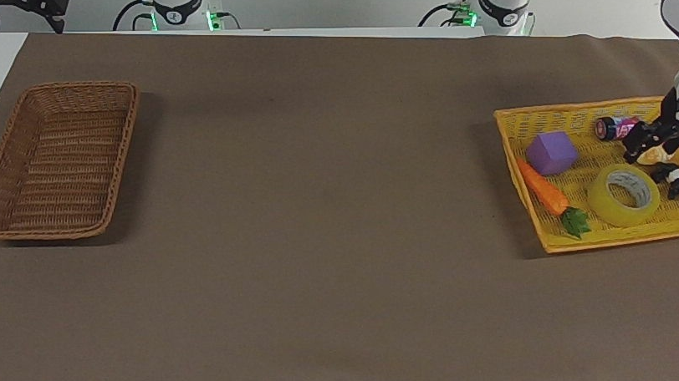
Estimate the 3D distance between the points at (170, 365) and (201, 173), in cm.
35.4
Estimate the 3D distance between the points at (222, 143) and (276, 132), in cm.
11.3
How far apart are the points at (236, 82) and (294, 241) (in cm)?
41.0
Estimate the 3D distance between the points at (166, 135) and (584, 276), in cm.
84.1
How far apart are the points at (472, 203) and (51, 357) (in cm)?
76.7
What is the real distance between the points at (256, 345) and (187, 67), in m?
0.643
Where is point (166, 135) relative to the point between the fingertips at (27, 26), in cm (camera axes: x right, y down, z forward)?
8.4, 15.5, 34.3
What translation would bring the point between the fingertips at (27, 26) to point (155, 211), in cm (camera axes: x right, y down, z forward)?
9.6, 29.7, 24.0
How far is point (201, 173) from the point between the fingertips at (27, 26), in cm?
40.6
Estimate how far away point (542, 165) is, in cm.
98.8
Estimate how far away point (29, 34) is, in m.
1.217
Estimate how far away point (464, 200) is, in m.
0.992
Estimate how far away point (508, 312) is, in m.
0.866
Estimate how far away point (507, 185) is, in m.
1.010
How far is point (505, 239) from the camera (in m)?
0.946
